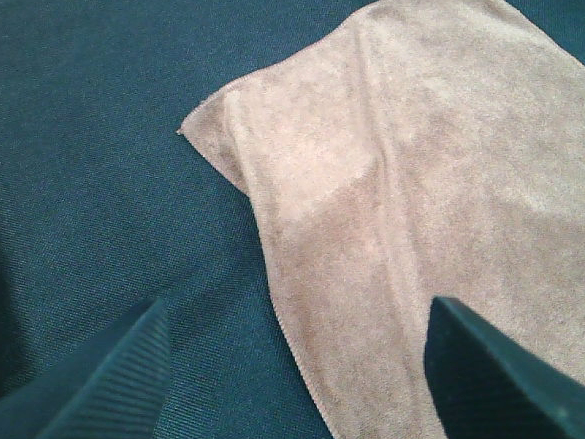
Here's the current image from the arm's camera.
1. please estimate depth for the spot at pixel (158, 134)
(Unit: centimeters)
41.5
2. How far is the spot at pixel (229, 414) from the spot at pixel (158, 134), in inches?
9.0
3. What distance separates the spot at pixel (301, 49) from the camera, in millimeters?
446
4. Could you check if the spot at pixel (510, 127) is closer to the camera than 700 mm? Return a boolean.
True
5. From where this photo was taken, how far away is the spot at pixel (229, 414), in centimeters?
31.7
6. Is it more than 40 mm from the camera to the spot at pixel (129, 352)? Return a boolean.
True
